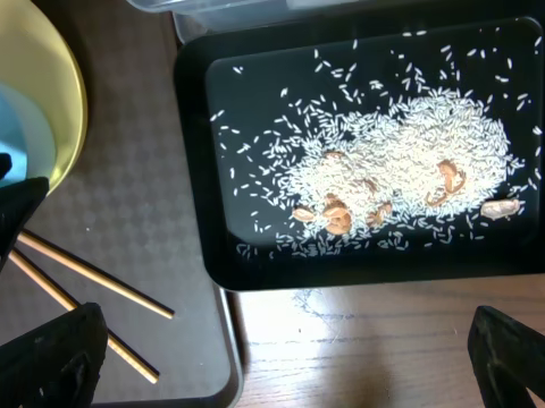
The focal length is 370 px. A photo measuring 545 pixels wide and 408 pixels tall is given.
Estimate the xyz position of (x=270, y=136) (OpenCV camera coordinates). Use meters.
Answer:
(-0.001, -0.054, 0.293)

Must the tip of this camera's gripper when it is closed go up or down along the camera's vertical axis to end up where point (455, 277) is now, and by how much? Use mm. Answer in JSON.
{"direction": "down", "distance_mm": 21}

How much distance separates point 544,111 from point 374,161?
4.99 inches

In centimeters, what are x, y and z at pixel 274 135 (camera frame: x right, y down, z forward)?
(0.2, -5.5, 29.3)

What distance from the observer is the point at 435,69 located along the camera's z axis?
10.46 inches

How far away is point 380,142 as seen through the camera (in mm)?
281

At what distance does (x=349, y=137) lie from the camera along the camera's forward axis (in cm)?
28.4

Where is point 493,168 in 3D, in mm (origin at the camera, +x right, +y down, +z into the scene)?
(169, -27, 274)

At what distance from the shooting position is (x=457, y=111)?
0.883ft

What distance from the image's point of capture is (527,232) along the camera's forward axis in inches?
11.12

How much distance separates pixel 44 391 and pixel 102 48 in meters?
0.290

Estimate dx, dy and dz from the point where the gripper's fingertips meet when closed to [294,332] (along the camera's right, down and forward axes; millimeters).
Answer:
(18, 82, 238)

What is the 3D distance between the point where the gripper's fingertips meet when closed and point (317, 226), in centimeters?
21.3

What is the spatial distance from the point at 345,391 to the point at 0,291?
343 mm

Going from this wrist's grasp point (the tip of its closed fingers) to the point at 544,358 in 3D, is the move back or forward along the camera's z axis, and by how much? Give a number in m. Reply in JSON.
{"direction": "back", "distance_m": 0.027}

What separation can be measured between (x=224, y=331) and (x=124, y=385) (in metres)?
0.124

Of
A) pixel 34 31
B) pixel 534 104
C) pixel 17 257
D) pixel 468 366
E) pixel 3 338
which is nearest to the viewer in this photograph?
pixel 534 104

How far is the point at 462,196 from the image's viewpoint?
11.09 inches

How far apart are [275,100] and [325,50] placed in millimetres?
52

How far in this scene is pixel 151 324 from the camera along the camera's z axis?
345 mm

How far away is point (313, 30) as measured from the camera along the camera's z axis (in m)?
0.261

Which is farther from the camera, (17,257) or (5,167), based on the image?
(17,257)

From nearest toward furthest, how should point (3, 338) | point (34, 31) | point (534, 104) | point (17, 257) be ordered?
1. point (534, 104)
2. point (34, 31)
3. point (17, 257)
4. point (3, 338)

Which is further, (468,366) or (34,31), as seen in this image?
(468,366)

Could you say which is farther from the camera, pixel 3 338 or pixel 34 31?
pixel 3 338

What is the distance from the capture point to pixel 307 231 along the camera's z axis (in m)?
0.307

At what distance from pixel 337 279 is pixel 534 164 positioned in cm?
17.3
